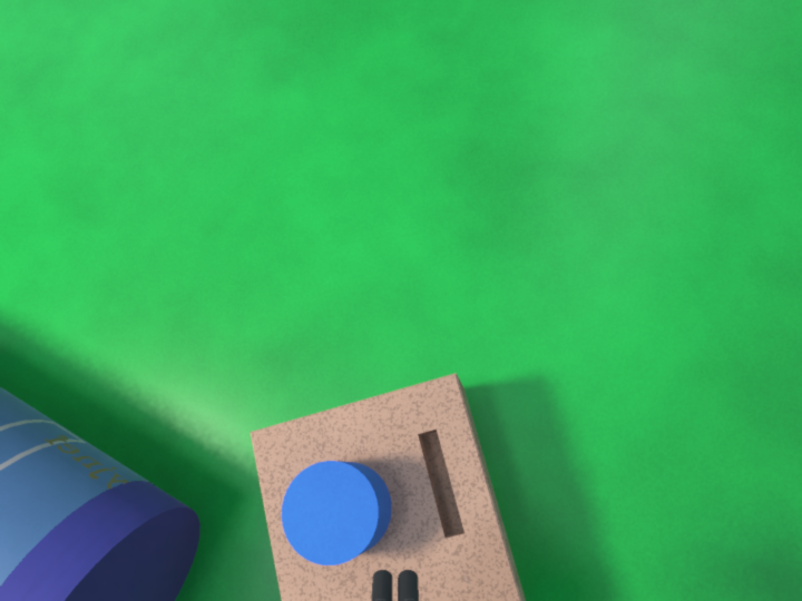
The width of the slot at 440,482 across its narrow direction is 0.5 cm.
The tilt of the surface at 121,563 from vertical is 0°.
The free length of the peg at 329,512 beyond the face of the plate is 1.9 cm.
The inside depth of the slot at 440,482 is 0.8 cm.
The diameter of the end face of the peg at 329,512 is 2.4 cm.
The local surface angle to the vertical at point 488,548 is 90°.
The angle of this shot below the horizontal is 73°.
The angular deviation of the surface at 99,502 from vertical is 28°.
